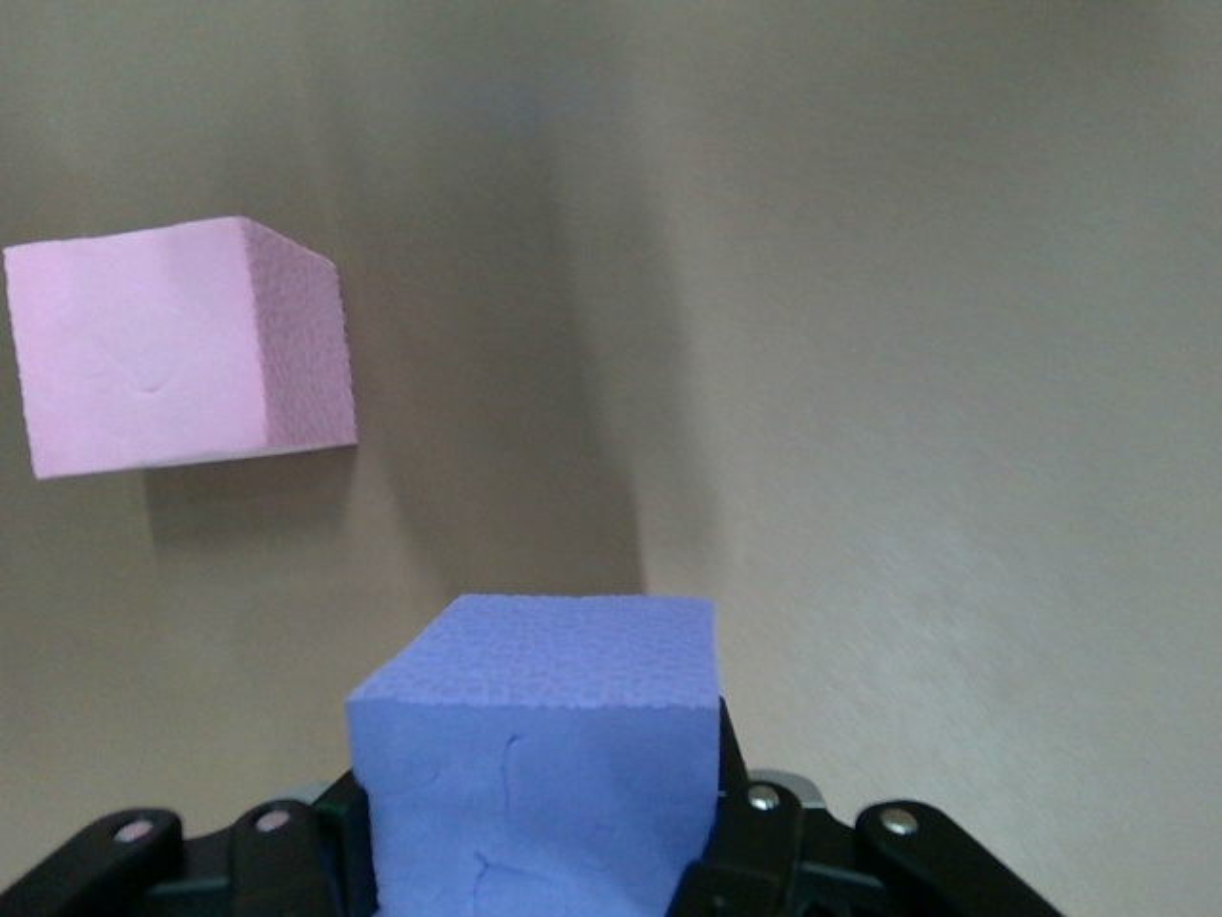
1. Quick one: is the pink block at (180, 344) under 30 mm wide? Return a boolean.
false
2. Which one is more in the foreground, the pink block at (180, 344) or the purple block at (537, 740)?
That's the purple block.
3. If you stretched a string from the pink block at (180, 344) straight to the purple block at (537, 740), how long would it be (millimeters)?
Just about 142 mm.
